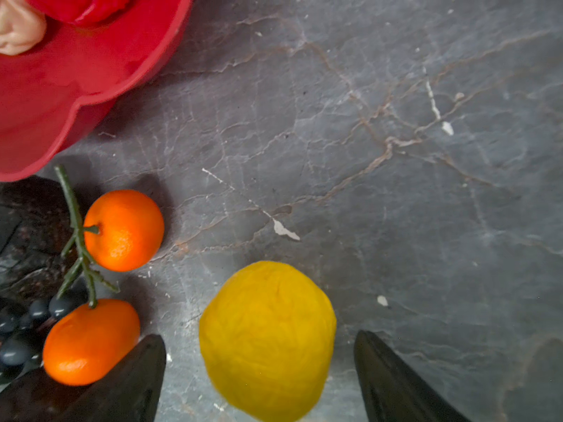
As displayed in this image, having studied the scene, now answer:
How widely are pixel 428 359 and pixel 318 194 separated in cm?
8.4

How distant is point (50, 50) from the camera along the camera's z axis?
0.515 feet

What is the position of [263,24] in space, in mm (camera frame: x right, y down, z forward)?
(-11, -95, 128)

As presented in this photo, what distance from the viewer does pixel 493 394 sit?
0.353 feet

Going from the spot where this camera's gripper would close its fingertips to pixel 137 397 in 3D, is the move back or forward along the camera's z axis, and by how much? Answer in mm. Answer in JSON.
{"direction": "back", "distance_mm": 23}

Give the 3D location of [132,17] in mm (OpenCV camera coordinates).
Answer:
(-97, -118, 143)

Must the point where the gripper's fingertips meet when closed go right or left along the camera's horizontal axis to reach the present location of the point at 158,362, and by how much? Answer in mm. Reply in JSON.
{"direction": "left", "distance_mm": 36}

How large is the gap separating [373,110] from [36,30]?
0.219 meters

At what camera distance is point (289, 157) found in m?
0.125

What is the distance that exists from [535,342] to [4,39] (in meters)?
0.321

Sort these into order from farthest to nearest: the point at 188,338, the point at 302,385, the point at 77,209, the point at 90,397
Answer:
the point at 188,338 → the point at 77,209 → the point at 302,385 → the point at 90,397

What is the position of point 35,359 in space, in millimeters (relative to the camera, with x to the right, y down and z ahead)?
(-153, 86, 132)

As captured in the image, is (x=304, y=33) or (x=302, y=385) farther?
(x=304, y=33)

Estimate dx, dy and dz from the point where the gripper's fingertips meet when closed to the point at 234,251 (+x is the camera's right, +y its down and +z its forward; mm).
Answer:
(-16, -29, 37)

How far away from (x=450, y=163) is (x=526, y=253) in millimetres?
44

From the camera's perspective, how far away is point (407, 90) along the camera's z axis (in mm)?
115

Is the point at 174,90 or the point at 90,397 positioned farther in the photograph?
the point at 174,90

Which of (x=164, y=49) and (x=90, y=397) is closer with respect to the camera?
(x=90, y=397)

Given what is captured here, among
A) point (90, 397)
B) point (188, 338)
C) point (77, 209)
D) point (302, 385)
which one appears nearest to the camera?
point (90, 397)

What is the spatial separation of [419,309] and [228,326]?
0.086 m

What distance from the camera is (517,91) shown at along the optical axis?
0.107 metres

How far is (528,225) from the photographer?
4.17 inches

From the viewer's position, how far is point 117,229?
11.2cm

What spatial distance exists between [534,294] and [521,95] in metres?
0.076

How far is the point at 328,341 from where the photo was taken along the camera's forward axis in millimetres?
89

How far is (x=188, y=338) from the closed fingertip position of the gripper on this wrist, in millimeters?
66

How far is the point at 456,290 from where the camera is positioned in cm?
11.1
